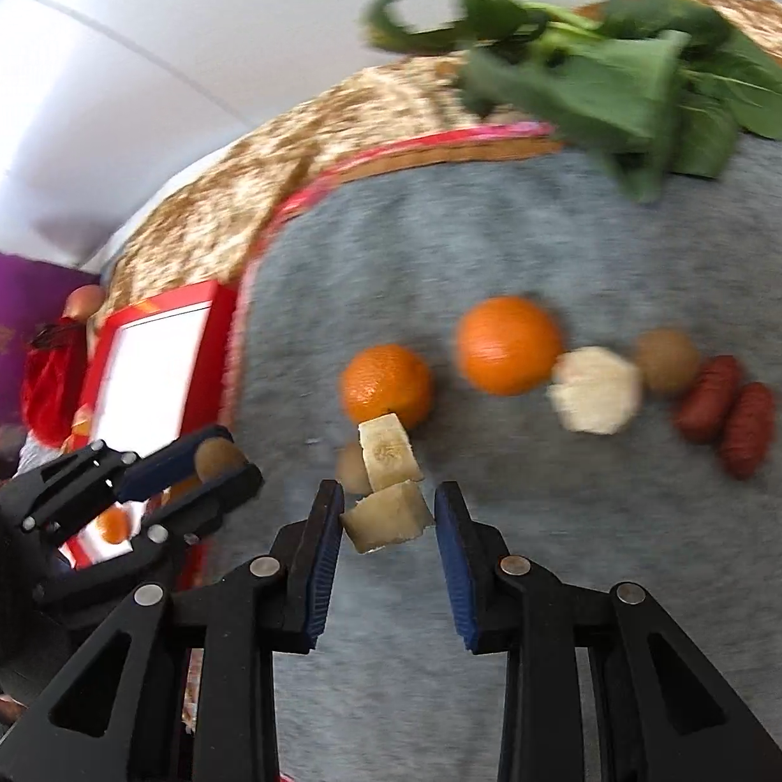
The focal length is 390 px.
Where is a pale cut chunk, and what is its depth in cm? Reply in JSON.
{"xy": [387, 518], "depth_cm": 11.3}
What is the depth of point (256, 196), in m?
0.255
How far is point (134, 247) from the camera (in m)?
0.380
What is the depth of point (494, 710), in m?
0.097
